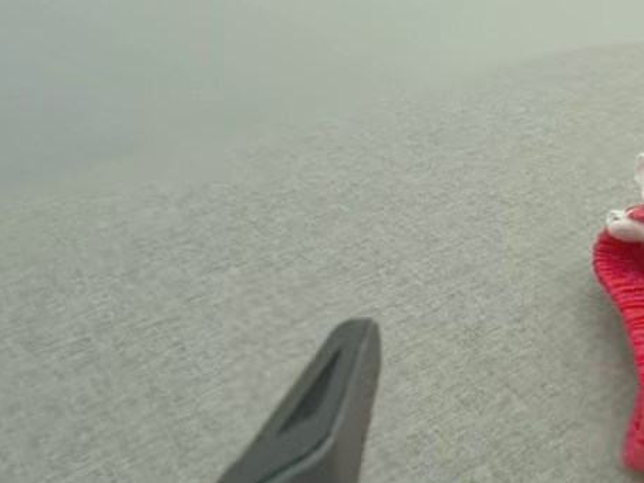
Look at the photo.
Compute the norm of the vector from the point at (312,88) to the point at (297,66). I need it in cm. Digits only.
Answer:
2.8
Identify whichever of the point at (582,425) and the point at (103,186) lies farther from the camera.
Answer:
point at (103,186)
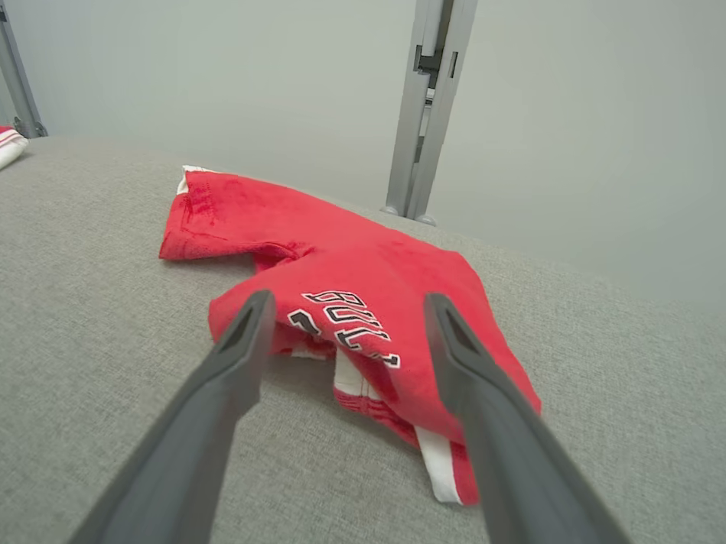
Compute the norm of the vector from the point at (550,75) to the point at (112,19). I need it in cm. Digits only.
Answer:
81.1
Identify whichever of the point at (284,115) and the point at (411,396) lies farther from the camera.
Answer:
point at (284,115)
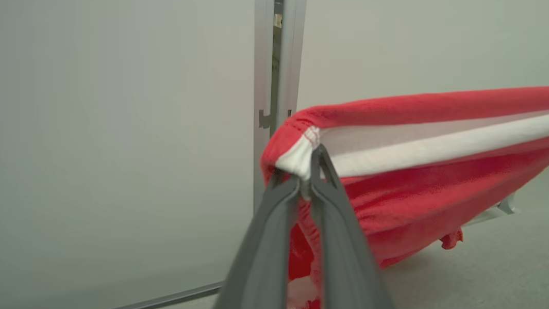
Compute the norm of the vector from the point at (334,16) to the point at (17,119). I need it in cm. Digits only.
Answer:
50.7
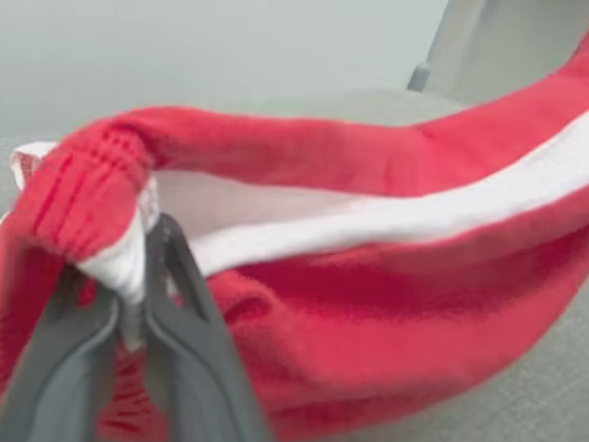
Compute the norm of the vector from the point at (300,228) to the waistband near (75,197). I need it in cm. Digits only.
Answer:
5.9
